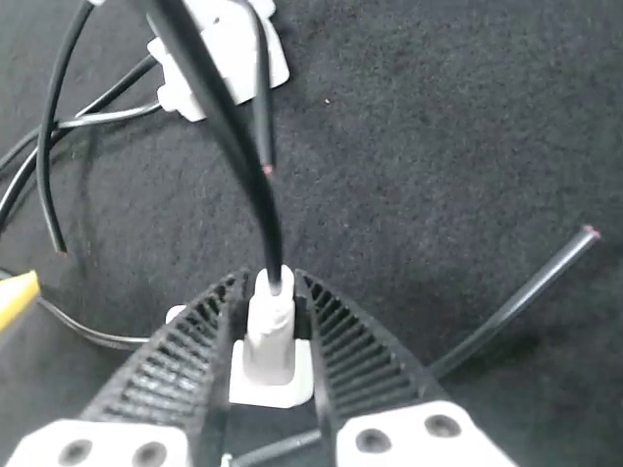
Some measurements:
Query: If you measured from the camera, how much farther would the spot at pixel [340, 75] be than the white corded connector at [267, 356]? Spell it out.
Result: two inches
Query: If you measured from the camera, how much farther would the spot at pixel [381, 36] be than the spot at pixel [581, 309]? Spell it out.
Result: two inches
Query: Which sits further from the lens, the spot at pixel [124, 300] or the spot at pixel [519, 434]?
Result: the spot at pixel [124, 300]
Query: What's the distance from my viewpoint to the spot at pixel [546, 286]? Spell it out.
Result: five inches
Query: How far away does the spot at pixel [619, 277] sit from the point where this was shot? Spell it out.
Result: five inches
